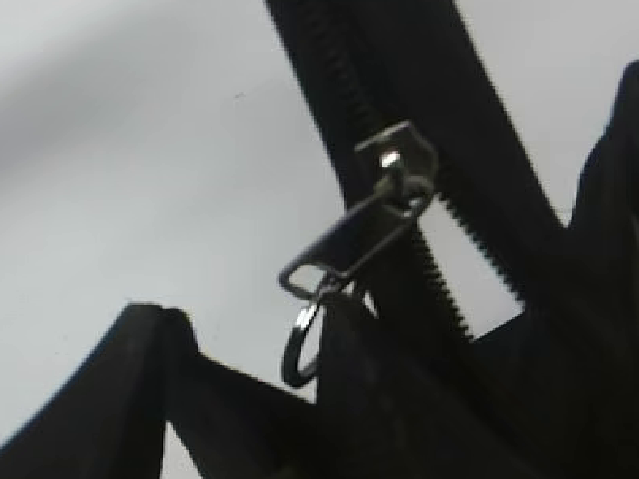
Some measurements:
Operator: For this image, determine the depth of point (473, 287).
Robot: approximately 32.4 centimetres
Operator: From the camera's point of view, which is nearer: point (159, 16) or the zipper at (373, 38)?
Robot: the zipper at (373, 38)
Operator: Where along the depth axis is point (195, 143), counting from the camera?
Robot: approximately 37.2 centimetres
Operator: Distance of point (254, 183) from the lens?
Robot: approximately 35.8 centimetres
